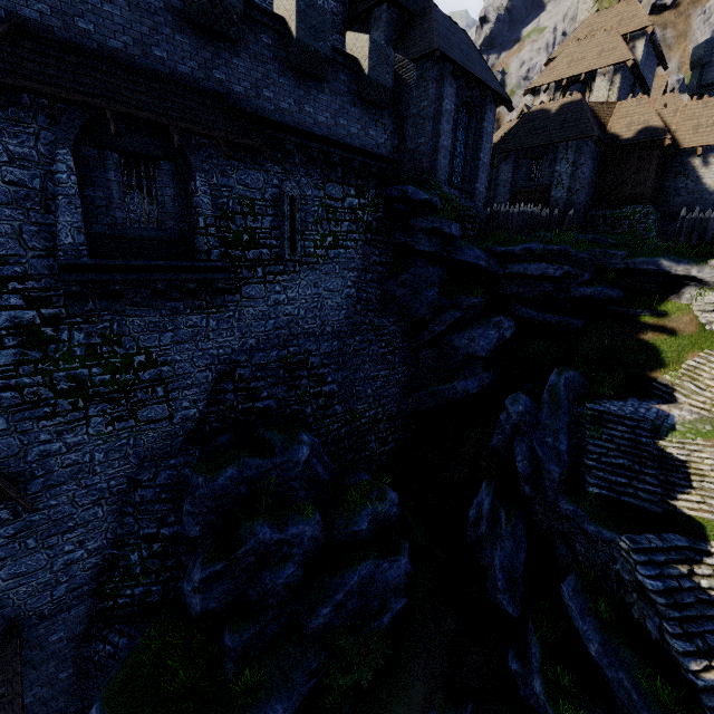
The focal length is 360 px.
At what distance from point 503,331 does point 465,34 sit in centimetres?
1587

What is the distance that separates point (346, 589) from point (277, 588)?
220cm

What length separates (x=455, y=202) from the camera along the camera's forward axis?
18062 millimetres

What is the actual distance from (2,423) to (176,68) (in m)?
9.87

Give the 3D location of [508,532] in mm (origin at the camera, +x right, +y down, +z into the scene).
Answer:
(5783, 6721, 13656)

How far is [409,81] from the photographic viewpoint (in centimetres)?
1412

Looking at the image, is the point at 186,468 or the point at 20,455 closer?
the point at 20,455

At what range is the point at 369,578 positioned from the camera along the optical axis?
11.8m

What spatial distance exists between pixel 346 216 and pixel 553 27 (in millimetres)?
95534

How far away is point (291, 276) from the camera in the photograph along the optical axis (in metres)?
13.3

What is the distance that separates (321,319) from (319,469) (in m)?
5.93

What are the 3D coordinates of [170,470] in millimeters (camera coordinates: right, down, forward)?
(-5885, 3566, 11242)

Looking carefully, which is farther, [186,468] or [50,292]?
[186,468]

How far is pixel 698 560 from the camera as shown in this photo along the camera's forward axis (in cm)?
1058

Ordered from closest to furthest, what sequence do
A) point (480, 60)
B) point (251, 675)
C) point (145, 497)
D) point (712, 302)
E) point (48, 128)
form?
point (48, 128) → point (251, 675) → point (145, 497) → point (712, 302) → point (480, 60)

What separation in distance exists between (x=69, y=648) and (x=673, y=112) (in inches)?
1634

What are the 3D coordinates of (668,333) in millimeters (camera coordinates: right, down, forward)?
(15476, -1190, 17719)

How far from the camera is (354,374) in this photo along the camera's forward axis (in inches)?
634

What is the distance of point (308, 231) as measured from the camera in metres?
13.4

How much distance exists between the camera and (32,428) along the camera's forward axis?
9.10 m

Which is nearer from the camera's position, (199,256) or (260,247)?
(199,256)

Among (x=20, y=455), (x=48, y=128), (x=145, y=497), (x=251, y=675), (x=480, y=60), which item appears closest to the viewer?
(x=48, y=128)

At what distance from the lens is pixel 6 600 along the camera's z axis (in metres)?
9.52
